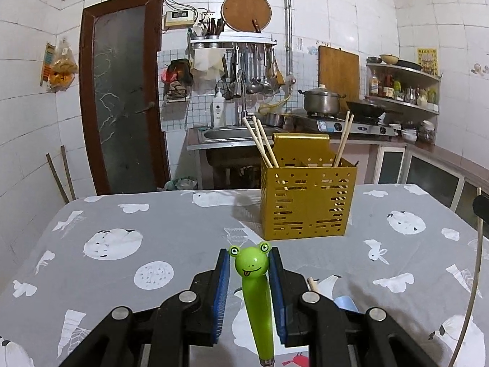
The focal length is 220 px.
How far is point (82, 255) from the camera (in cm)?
30.1
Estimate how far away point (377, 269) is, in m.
0.290
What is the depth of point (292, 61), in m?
1.402
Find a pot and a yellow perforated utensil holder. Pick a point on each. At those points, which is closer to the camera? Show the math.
Pot: pixel (322, 101), depth ~ 122.3 cm
Yellow perforated utensil holder: pixel (306, 195), depth ~ 33.6 cm
Compare the depths: 33.6 < 122.3
Answer: yellow perforated utensil holder
